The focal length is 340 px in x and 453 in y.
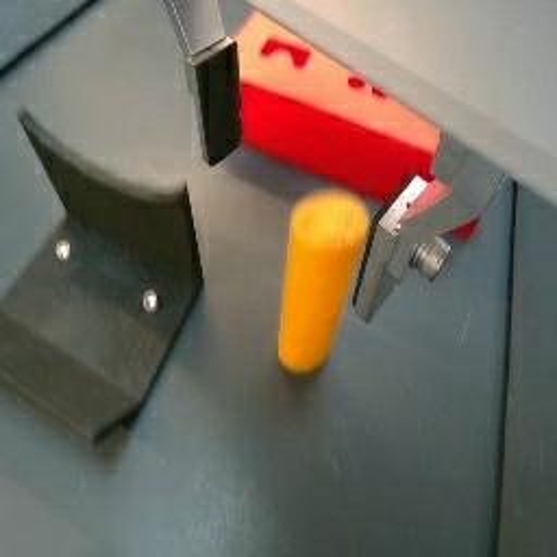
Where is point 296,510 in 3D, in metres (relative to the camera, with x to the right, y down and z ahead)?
(0.014, 0.097, 0.188)

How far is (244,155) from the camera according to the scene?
1.009ft

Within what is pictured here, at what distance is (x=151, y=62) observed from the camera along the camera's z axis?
1.200 ft

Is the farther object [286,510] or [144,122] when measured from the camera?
[144,122]

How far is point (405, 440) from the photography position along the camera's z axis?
0.206 meters

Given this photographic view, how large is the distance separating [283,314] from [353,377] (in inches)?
2.58

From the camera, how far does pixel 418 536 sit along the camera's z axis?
7.26 inches

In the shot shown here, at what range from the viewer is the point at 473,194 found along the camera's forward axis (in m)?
0.089

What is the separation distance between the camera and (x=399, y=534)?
0.185m

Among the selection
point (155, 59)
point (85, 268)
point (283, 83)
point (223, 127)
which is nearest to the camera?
point (223, 127)

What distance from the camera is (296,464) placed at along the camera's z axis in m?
0.198

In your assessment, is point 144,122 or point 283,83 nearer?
point 283,83

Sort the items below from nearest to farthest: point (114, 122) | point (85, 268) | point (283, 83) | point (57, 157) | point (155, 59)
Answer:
point (57, 157) < point (85, 268) < point (283, 83) < point (114, 122) < point (155, 59)

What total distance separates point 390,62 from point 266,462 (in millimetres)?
175

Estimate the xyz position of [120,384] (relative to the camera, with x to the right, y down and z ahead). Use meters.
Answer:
(-0.093, 0.049, 0.208)

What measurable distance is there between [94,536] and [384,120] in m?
0.274

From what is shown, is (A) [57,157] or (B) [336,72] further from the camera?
(B) [336,72]

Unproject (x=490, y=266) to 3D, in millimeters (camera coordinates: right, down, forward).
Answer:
(171, -7, 264)

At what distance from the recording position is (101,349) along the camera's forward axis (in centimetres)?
21.7

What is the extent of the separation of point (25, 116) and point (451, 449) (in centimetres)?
30.6

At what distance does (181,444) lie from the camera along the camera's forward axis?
20.1 centimetres

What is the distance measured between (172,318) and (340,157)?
16.3 cm
